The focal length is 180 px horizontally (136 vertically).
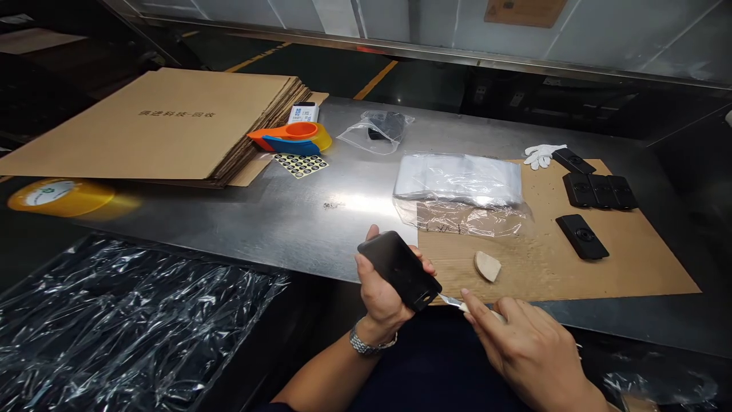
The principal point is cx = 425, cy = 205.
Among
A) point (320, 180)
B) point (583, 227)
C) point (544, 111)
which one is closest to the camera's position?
point (583, 227)

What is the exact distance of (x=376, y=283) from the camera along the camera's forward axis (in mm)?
188

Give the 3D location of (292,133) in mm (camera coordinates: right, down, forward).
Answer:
(-346, -249, 473)

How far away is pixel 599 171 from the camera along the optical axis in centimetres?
48.2

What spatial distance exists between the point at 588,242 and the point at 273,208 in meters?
0.689

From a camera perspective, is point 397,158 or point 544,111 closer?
point 397,158

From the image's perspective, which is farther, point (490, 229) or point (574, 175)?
point (574, 175)

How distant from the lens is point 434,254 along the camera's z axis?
0.365 meters

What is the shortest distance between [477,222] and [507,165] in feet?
0.727

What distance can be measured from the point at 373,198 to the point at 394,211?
67 mm

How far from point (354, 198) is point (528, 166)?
1.541ft

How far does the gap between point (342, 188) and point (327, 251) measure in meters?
0.192

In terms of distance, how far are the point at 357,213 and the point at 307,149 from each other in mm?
273

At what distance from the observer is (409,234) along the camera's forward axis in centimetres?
38.9

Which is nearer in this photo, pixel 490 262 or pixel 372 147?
pixel 490 262

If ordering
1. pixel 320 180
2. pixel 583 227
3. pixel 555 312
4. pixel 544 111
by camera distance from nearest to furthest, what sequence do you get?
pixel 555 312, pixel 583 227, pixel 320 180, pixel 544 111

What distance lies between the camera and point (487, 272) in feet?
1.119

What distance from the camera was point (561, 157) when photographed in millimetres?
504

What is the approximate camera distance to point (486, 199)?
0.396 m

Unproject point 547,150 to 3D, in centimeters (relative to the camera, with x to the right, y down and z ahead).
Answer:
(35.4, -21.3, 52.5)

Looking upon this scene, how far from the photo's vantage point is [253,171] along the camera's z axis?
1.510 ft

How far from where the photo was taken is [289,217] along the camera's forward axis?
0.401 metres

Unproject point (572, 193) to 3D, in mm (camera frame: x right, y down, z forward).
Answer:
(361, -39, 447)
